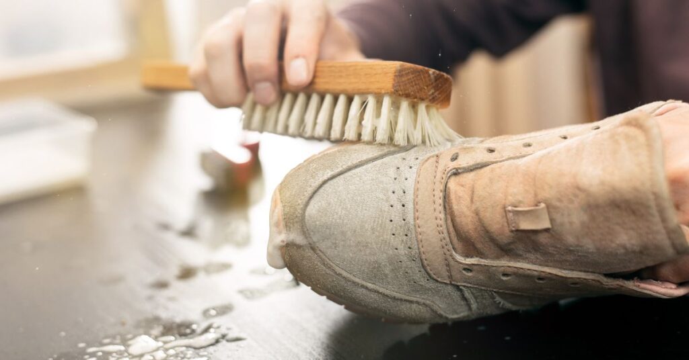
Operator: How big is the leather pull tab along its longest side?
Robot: Roughly 2.2 centimetres
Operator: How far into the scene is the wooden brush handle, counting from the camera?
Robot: Roughly 61.0 centimetres
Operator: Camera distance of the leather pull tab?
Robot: Roughly 50.9 centimetres
